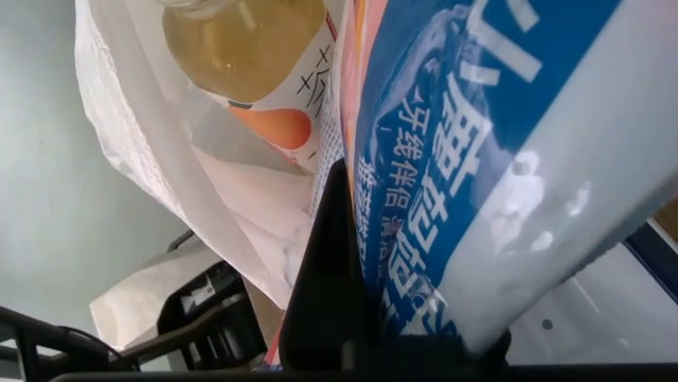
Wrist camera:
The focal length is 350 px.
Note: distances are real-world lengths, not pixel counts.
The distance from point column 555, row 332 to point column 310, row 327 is 11.8 centimetres.
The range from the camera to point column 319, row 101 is 12.7 centimetres.
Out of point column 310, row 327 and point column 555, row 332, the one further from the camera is point column 555, row 332.
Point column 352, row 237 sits 8.1 centimetres from the camera.
